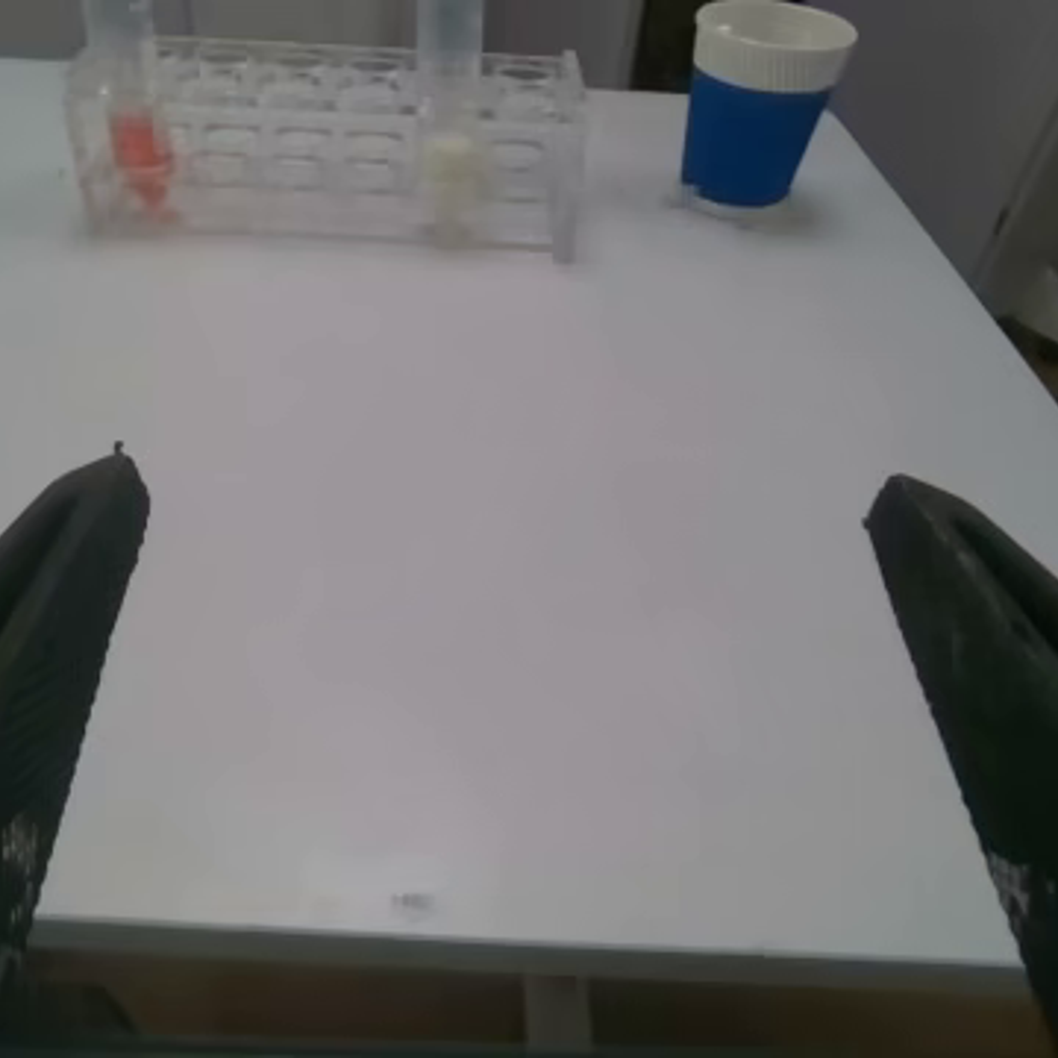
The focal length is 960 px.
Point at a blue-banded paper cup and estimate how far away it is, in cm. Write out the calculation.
Pixel: (733, 171)
Edge pixels: (691, 101), (820, 114)
Size in the image = √((820 − 691)² + (114 − 101)²) = 130 px
Actual size ≈ 6.3 cm
Depth = focal length × actual size ÷ size in the image = 960 × 6.3 ÷ 130 = 46.5 cm
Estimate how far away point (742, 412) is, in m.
0.385
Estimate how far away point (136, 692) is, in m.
0.274
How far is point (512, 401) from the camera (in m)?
0.383
